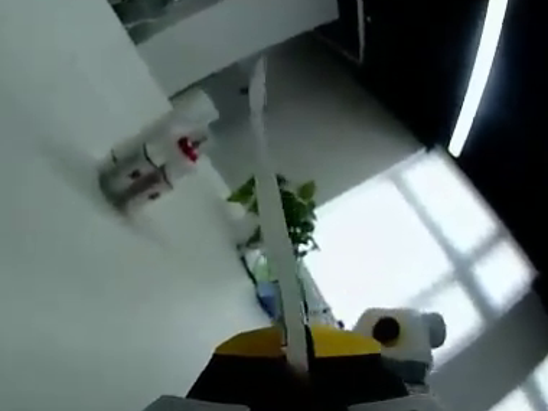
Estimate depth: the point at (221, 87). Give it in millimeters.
3514 mm
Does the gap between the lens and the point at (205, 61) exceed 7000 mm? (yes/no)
no
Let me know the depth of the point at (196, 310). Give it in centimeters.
47.6 cm
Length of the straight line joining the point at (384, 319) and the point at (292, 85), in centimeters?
351.7 cm
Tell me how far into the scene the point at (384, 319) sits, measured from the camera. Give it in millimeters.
231 mm
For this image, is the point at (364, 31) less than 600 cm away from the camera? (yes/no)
yes
